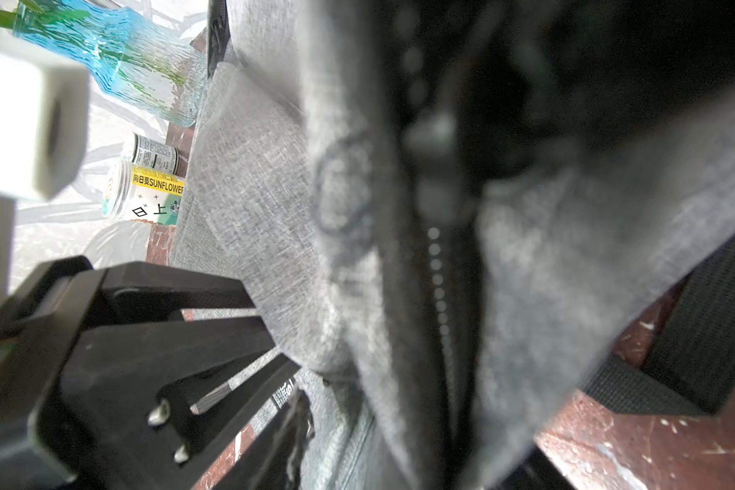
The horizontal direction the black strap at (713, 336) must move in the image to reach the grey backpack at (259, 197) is left.
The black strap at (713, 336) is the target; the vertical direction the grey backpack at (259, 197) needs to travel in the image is down.
